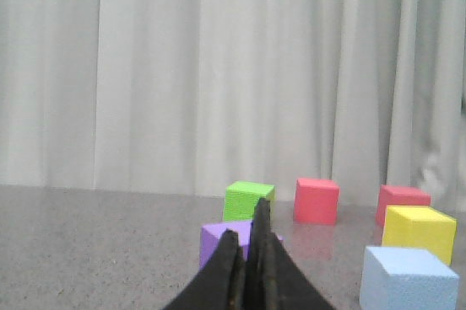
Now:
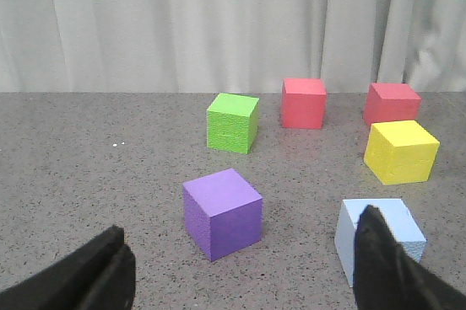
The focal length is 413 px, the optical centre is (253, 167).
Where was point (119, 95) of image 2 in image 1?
[139, 193]
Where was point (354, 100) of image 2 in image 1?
[365, 209]
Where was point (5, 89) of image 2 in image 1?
[31, 183]
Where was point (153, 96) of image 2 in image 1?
[171, 195]
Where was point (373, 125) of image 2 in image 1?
[388, 209]
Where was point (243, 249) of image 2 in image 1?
hidden
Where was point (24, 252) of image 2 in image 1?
[25, 290]
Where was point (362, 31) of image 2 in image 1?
[368, 147]
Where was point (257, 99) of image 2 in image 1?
[273, 187]
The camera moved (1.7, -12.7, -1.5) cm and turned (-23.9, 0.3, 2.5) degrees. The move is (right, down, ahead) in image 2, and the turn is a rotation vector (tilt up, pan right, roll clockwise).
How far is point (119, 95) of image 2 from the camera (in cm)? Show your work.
Match in image 1: (139, 193)
Lens distortion: small
Without the rotation = (139, 193) rotated by (23.9, -0.3, -2.5) degrees = (127, 20)
Shift in y = 20 - 95 = -75 px
Pixels from centre = 20 - 167 = -147 px
Depth = (focal length × move down - pixels from centre × move ahead) / shift = (413 × (-12.7) - (-147) × (-1.5)) / (-75) = (-5245.1 - 220.5) / (-75) = -5465.6 / (-75) = 72.9 cm
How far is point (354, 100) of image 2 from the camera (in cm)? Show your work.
Match in image 1: (365, 209)
Lens distortion: small
Without the rotation = (365, 209) rotated by (23.9, -0.3, -2.5) degrees = (366, 27)
Shift in y = 27 - 100 = -73 px
Pixels from centre = 27 - 167 = -140 px
Depth = (focal length × move down - pixels from centre × move ahead) / shift = (413 × (-12.7) - (-140) × (-1.5)) / (-73) = (-5245.1 - 210) / (-73) = -5455.1 / (-73) = 74.7 cm
